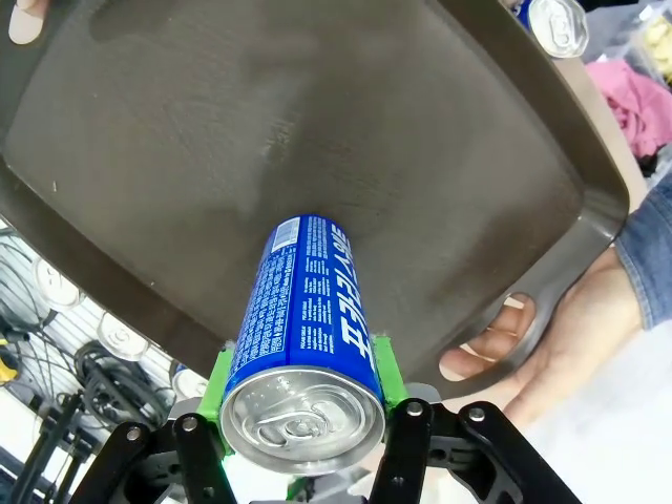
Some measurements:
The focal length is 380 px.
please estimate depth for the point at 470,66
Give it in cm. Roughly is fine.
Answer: 20 centimetres
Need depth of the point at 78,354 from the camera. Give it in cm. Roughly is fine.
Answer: 63 centimetres
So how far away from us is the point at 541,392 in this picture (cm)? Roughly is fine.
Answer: 20 centimetres
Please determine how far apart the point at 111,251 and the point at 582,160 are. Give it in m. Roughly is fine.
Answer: 0.33 metres
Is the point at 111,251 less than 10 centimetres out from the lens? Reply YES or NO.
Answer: NO
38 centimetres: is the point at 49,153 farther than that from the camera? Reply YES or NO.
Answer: NO
